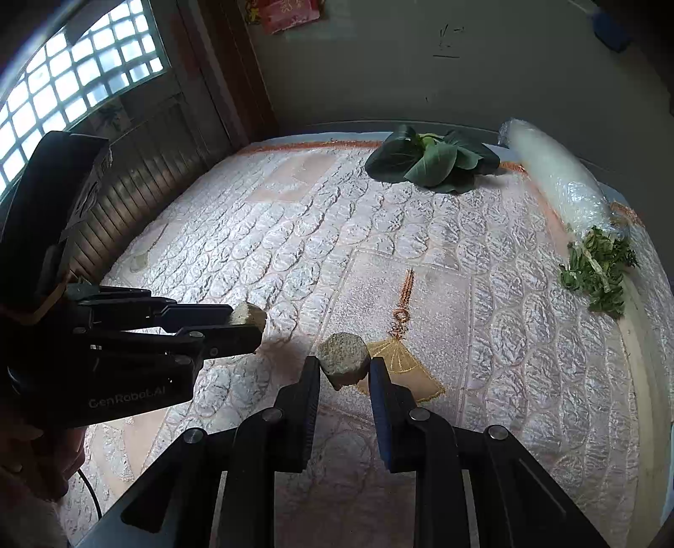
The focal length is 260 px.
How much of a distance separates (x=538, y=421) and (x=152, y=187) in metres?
0.680

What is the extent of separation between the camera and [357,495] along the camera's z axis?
113 mm

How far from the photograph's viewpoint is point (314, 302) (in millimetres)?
200

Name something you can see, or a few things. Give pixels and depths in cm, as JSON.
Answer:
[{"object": "chunk", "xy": [250, 314], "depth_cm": 15.5}]

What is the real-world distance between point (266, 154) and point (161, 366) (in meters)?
0.480

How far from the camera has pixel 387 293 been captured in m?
0.193

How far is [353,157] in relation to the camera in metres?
0.342

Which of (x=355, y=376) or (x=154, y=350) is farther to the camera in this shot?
(x=355, y=376)

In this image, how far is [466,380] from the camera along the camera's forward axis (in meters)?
0.141

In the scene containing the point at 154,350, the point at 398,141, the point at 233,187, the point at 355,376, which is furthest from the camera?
the point at 233,187

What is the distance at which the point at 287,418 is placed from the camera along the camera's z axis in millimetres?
78

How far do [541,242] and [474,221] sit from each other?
0.073 meters

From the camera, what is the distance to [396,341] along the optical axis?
0.549 feet

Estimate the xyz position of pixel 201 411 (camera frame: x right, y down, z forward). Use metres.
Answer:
(-0.101, 0.083, 0.159)

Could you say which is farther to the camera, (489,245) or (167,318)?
(489,245)

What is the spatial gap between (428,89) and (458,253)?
43.9 centimetres

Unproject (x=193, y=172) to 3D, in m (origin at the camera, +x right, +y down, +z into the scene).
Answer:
(-0.345, -0.299, 0.489)

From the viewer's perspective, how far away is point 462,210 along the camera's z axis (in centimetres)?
23.4
